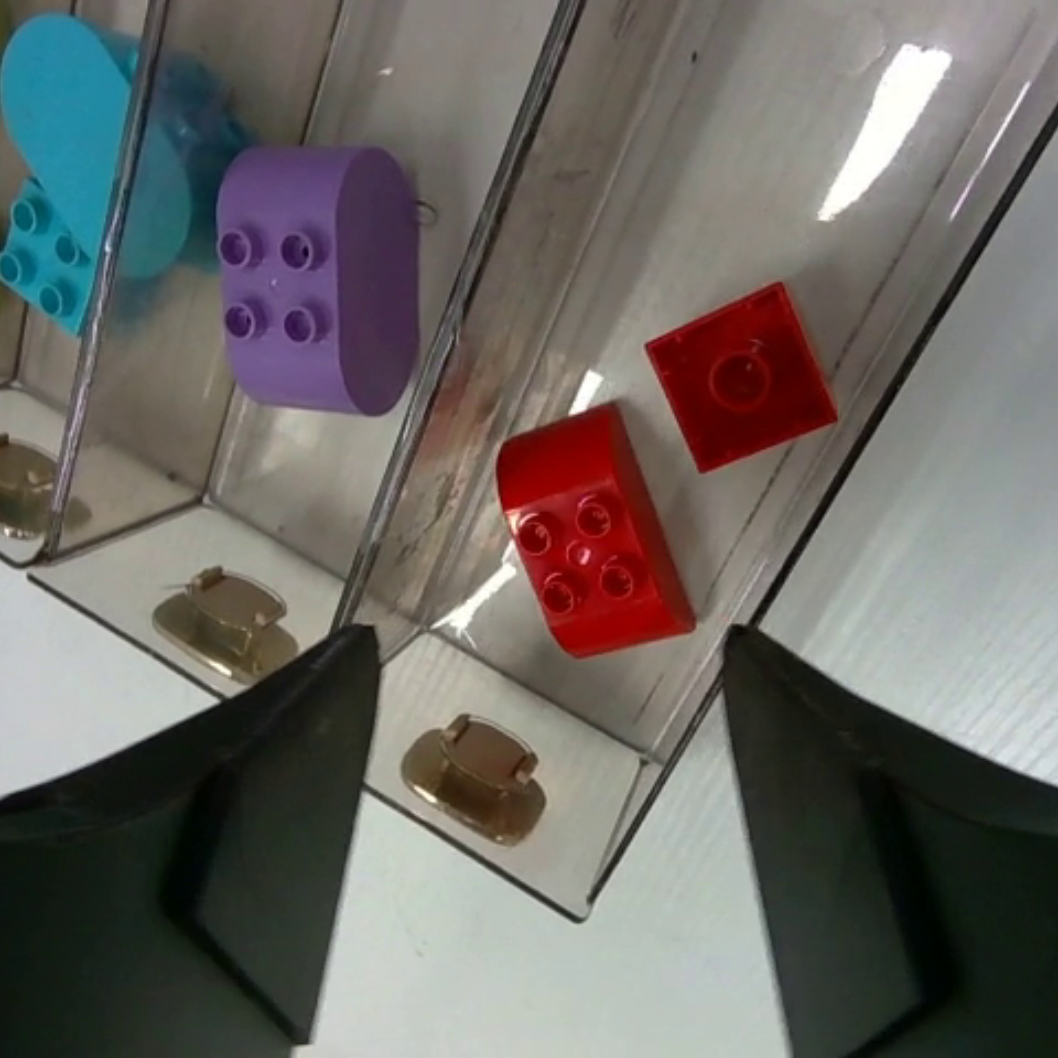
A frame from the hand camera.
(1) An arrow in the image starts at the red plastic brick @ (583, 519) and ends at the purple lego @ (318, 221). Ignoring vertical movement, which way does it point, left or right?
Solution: left
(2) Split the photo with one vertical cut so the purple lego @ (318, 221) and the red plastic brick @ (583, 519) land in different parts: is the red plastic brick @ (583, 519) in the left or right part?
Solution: right
